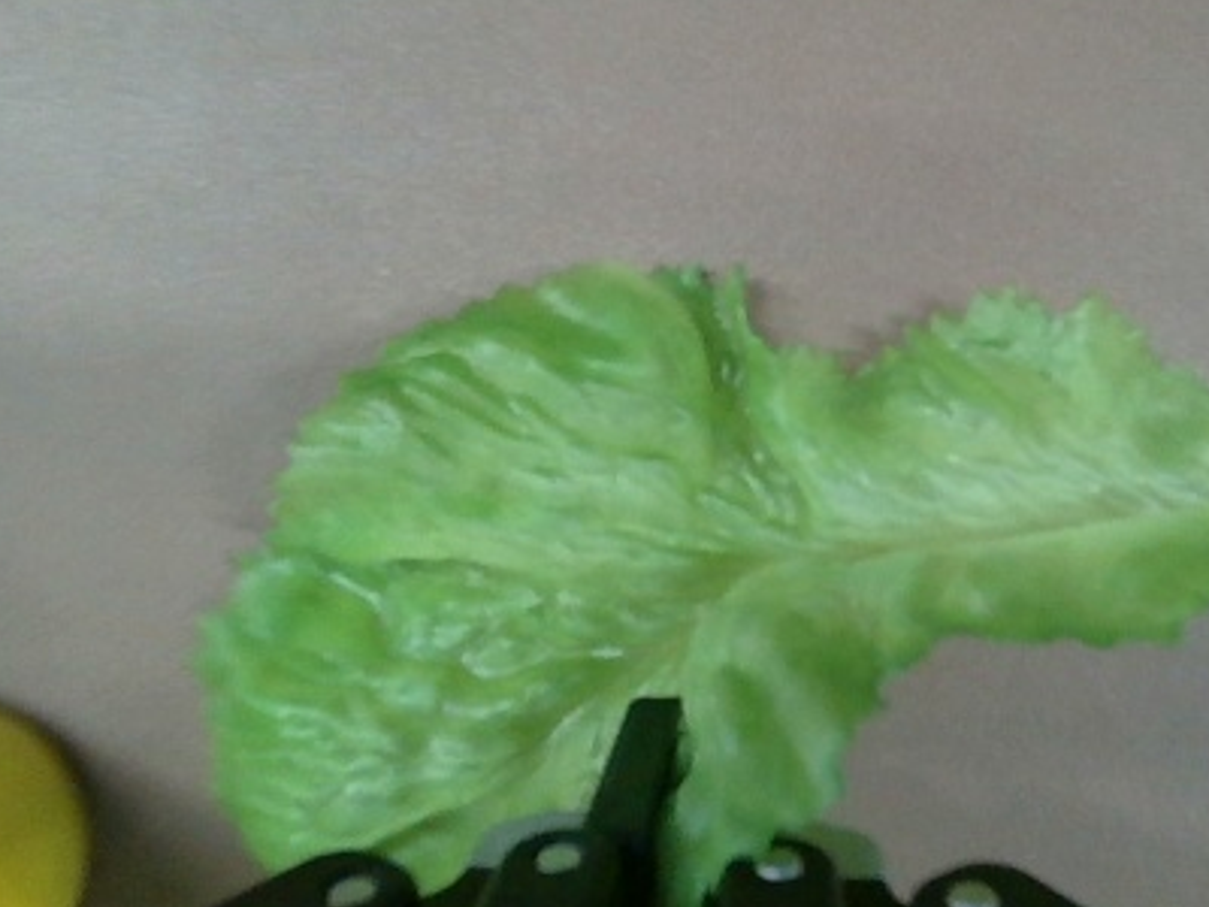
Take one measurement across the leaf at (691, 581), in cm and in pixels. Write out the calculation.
Physical span ≈ 14.5 cm
Edge pixels: (266, 861), (1105, 309)
Apparent span = √((1105 − 266)² + (861 − 309)²) = 1004 px
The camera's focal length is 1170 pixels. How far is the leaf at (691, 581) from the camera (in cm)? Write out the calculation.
Depth = focal length × physical span / apparent span = 1170 × 14.5 / 1004 = 16.9 cm
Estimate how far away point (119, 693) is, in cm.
17.4
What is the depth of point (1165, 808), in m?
0.180
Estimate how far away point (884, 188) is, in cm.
18.2
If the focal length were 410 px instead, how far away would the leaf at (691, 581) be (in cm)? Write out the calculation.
Depth = focal length × physical span / apparent span = 410 × 14.5 / 1004 = 5.9 cm
